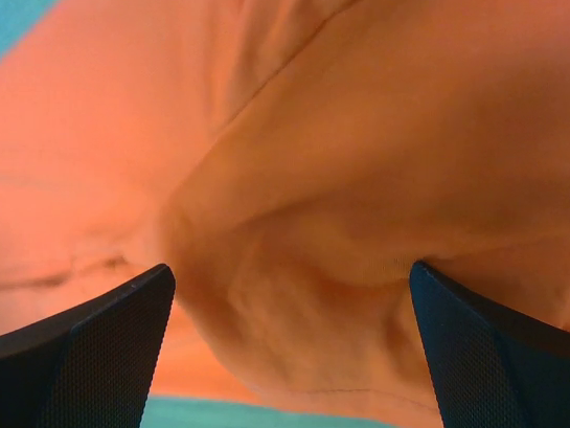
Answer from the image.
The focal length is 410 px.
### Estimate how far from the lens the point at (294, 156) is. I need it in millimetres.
Around 145 mm.

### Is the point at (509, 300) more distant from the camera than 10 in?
No.

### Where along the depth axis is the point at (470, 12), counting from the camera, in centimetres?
Around 10.6 cm.

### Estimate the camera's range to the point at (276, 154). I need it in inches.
Around 5.8 in.

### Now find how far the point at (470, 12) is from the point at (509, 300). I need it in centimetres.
Around 9.0 cm.

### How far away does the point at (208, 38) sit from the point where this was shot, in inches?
Around 5.8 in.

